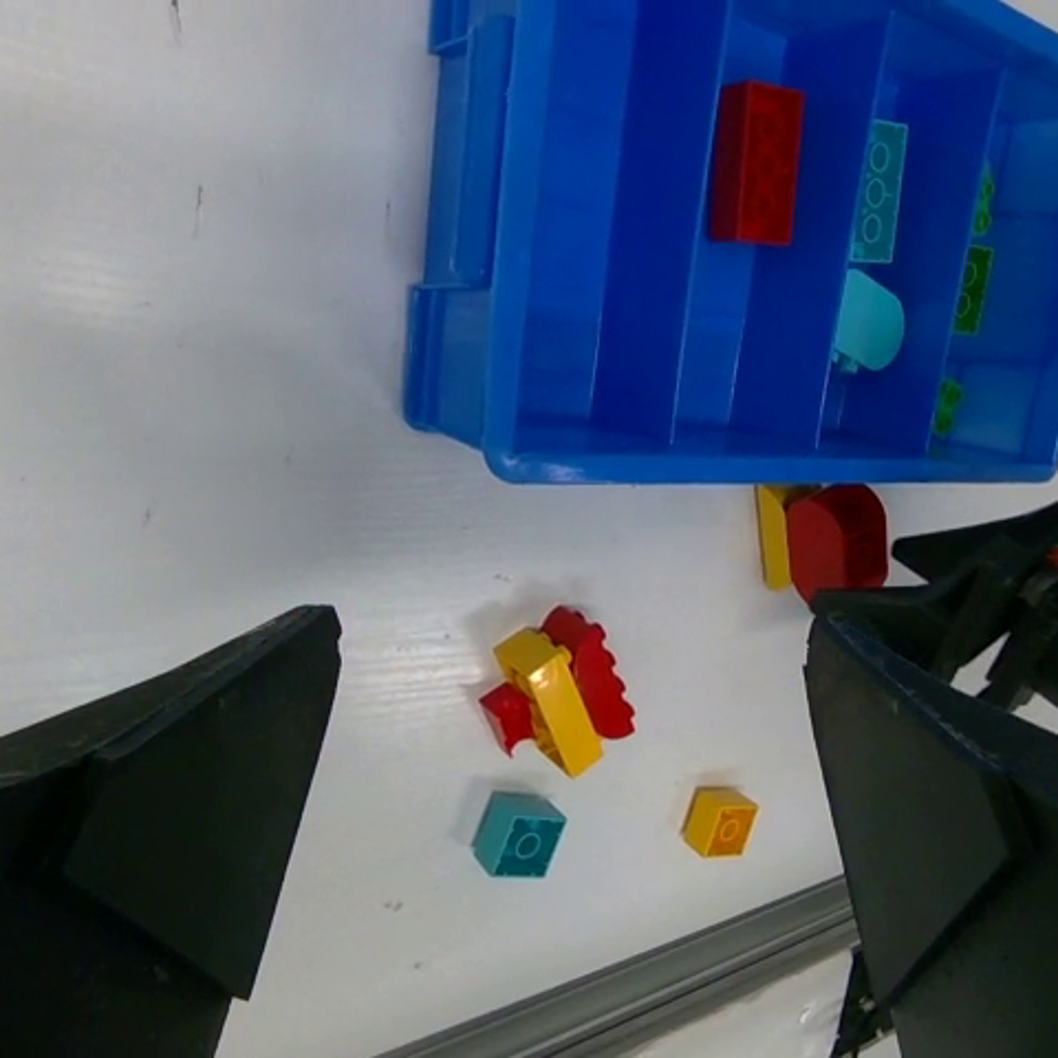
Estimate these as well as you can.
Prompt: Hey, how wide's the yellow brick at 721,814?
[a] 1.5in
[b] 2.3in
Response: [a] 1.5in

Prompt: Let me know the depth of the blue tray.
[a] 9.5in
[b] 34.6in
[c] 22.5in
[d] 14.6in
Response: [d] 14.6in

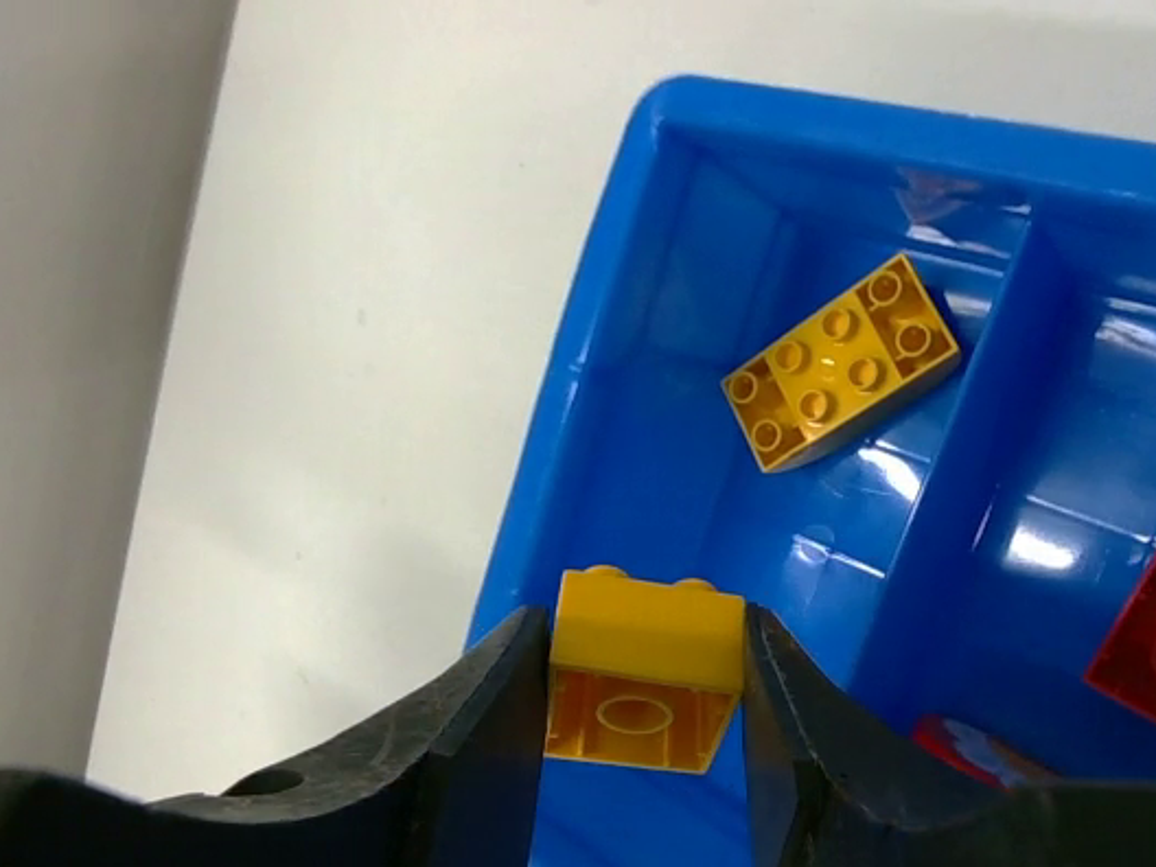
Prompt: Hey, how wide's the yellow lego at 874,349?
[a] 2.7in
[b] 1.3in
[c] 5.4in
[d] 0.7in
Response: [b] 1.3in

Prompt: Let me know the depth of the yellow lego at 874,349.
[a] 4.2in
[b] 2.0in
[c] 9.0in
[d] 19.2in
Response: [c] 9.0in

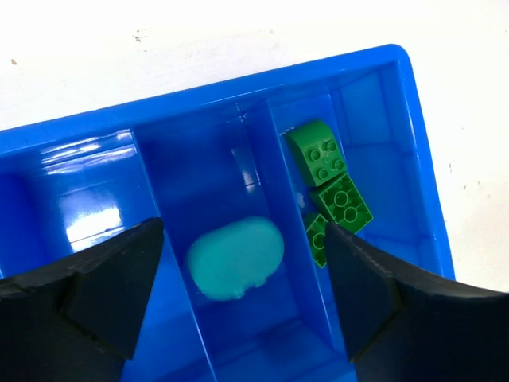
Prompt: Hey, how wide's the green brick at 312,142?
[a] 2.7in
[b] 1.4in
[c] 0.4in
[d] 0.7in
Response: [b] 1.4in

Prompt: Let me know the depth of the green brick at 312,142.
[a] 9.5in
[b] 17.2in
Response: [a] 9.5in

